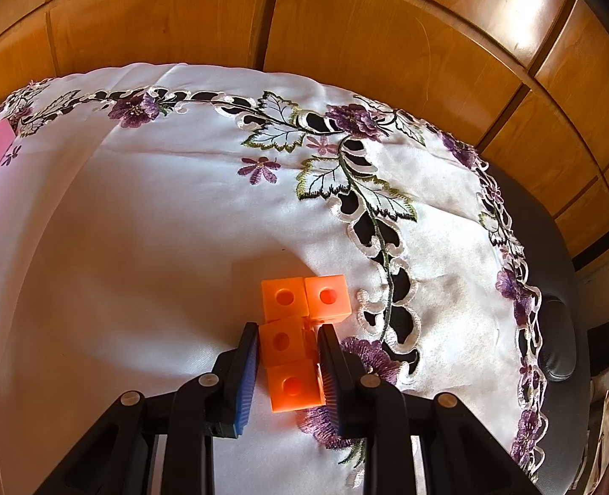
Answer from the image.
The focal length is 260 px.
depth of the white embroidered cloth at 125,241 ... 12 cm
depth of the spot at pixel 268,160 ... 18 cm
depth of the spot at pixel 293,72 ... 30 cm
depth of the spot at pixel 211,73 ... 23 cm
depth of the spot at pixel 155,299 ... 11 cm
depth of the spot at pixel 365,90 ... 32 cm
